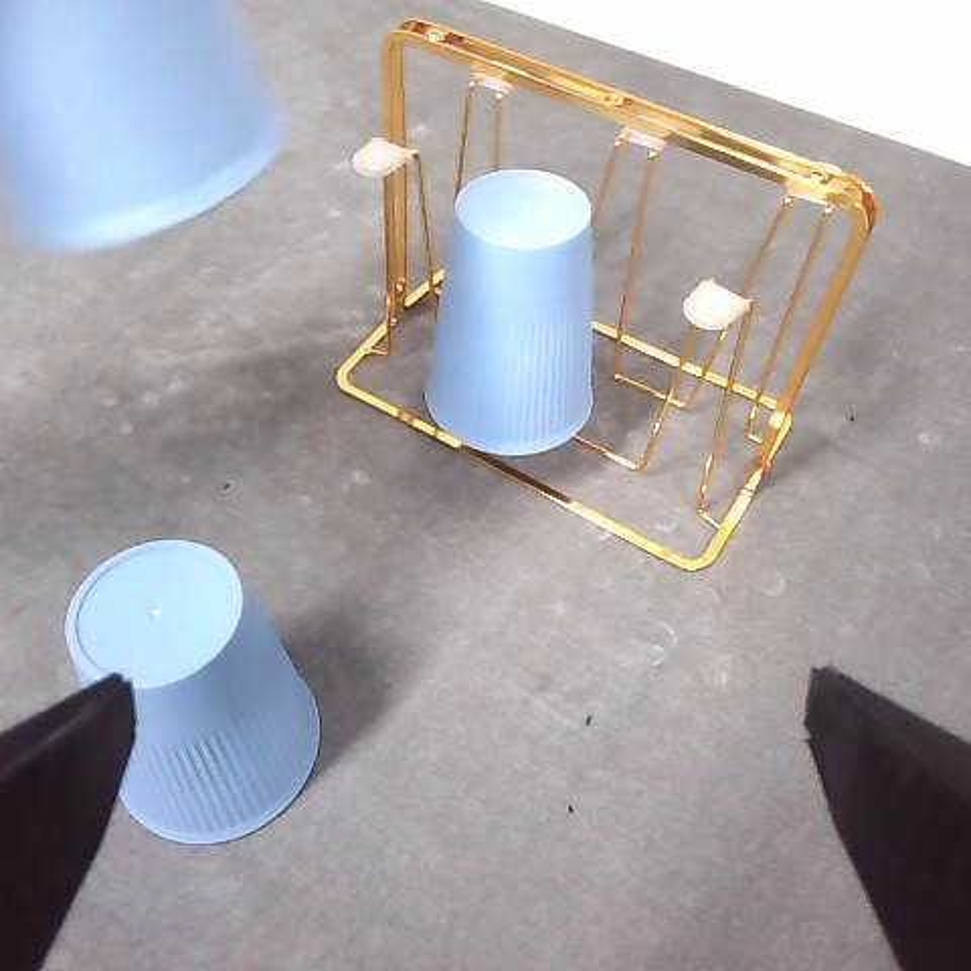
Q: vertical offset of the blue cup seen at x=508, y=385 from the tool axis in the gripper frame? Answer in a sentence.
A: It's 0.034 meters down.
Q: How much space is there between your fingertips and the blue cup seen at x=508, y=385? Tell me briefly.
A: Looks like 0.289 meters.
